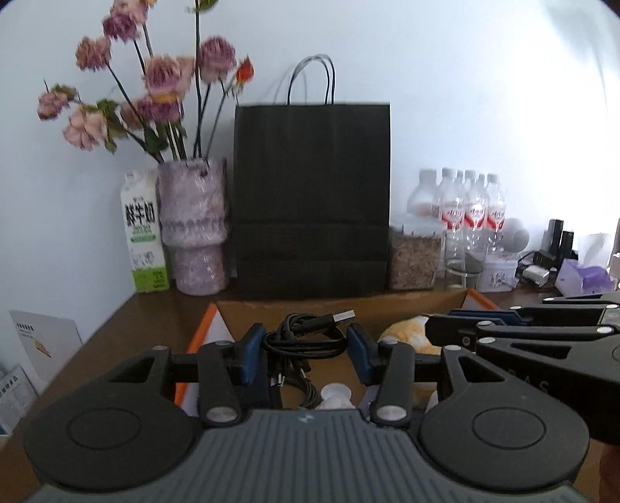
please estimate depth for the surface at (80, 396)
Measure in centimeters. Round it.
About 5 cm

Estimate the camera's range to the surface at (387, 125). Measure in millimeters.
About 411 mm

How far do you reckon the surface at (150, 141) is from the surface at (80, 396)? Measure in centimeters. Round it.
About 46 cm

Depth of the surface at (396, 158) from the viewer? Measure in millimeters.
About 548 mm

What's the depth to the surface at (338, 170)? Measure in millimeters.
About 446 mm

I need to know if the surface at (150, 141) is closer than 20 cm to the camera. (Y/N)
N

